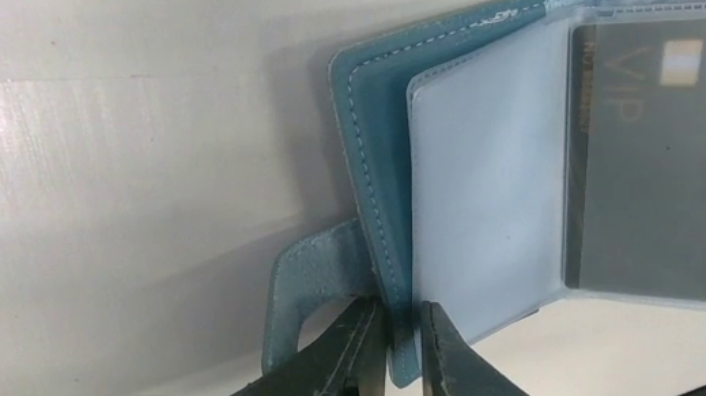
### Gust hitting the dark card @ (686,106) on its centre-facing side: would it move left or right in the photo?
right

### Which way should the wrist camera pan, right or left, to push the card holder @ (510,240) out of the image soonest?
left

